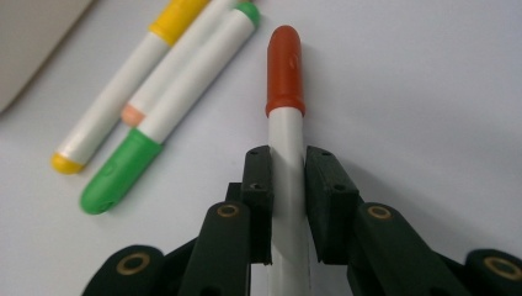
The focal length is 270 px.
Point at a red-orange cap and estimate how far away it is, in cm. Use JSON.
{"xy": [285, 80], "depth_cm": 10.2}
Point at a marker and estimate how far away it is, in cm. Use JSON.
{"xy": [75, 151], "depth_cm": 14.1}
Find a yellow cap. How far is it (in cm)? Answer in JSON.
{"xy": [169, 22], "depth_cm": 14.8}
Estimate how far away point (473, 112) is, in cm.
11.9
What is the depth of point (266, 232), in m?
0.07
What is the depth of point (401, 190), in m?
0.12
